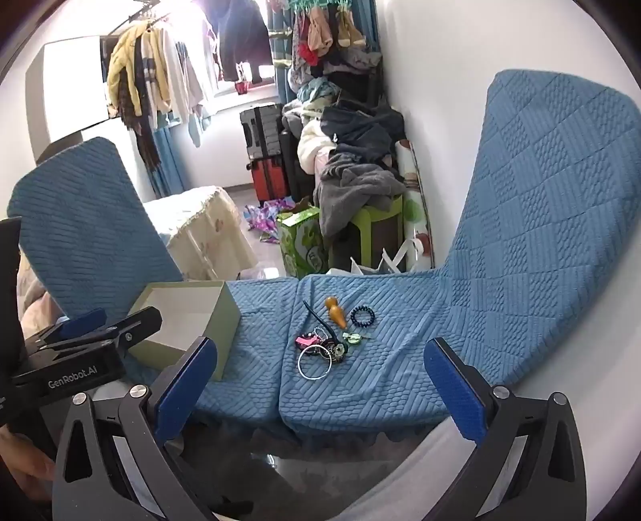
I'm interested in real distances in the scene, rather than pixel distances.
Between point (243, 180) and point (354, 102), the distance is 1785 millimetres.
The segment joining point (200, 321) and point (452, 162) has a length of 842 millimetres.
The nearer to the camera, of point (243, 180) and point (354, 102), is point (354, 102).
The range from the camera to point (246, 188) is 2529 millimetres.
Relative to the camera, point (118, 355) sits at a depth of 107 millimetres.
